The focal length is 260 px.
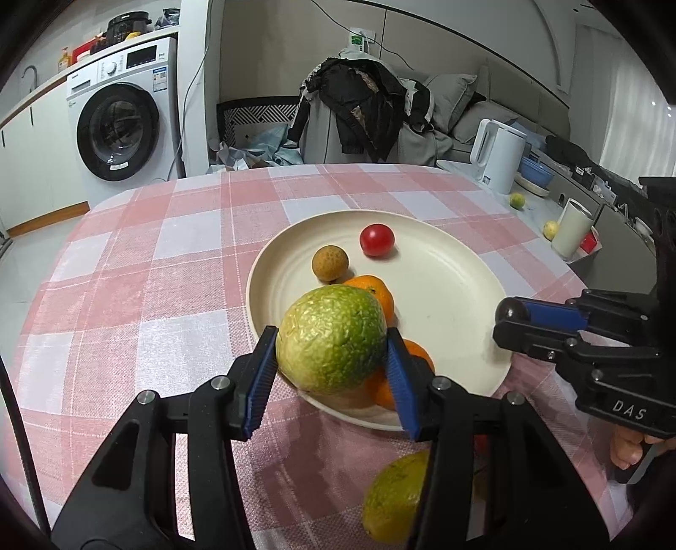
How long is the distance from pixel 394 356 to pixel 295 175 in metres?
0.32

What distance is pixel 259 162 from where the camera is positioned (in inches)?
48.27

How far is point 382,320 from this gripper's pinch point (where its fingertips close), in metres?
0.03

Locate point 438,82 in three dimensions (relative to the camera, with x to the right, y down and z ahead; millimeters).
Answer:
(617, -1037, 1121)

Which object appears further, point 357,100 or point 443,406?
point 357,100

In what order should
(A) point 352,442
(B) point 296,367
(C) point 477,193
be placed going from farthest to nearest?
(C) point 477,193
(A) point 352,442
(B) point 296,367

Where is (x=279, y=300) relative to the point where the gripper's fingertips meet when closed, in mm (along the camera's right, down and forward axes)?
(-36, -10, 49)

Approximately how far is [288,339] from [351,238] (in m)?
0.16

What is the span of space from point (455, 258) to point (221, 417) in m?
0.22

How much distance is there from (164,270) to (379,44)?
179.2cm

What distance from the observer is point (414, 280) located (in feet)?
0.69

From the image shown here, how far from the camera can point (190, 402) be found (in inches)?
2.49

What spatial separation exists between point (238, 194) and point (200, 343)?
210 millimetres

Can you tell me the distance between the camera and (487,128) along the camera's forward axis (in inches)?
23.47

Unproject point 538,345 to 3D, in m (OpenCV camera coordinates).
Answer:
(0.112, 0.043, 0.102)

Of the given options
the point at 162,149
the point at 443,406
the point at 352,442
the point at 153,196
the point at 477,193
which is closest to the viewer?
the point at 443,406

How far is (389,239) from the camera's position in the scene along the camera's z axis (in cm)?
21.8

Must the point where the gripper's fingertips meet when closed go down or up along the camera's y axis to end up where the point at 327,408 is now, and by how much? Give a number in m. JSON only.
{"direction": "down", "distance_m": 0.031}

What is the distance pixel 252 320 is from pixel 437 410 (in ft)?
0.35

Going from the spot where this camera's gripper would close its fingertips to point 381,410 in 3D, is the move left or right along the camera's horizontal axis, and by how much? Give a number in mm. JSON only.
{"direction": "right", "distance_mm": 27}

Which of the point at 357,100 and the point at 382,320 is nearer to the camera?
the point at 382,320

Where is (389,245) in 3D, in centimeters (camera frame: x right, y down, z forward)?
(5.1, -1.6, 21.9)

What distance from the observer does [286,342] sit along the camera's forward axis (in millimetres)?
95

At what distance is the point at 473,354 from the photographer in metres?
0.16

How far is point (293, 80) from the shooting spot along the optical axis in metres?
1.29

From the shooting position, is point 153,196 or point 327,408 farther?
point 153,196

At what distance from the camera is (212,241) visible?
0.23 m
